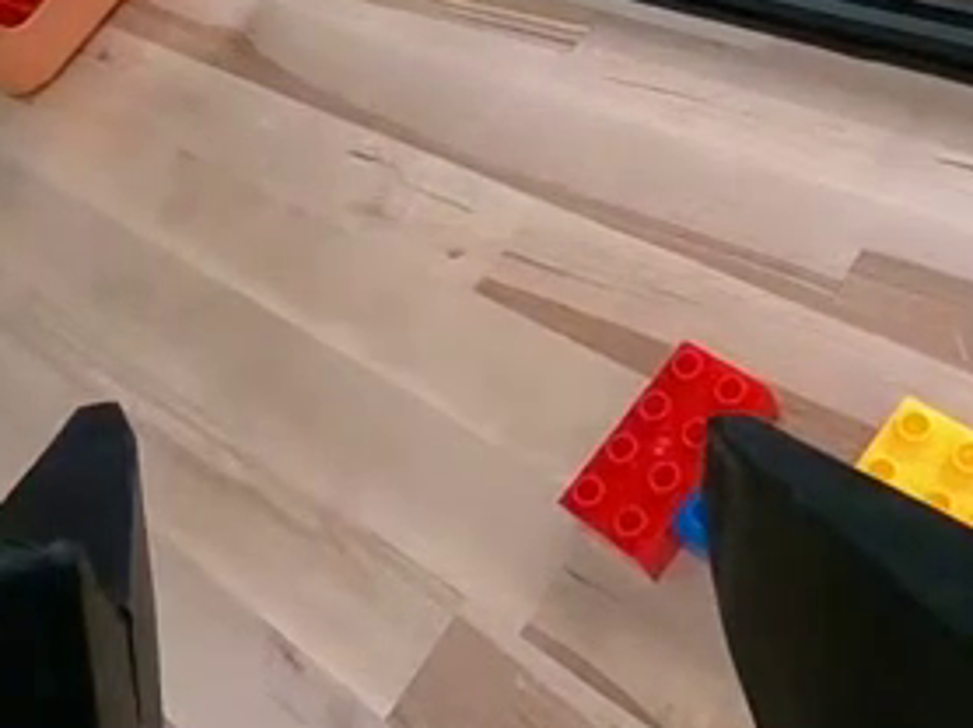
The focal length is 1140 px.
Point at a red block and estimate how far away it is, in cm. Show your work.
Position in the image: (642, 474)
Edge pixels: (609, 538), (737, 367)
Apparent size = √((737 - 609)² + (538 - 367)²) = 214 px
Physical size ≈ 6.3 cm
Depth = focal length · physical size / apparent size = 1140 · 6.3 / 214 = 33.6 cm
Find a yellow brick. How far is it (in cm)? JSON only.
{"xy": [929, 453], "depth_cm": 30.2}
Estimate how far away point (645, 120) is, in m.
0.427
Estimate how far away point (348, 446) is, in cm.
40.2
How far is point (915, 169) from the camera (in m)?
0.371
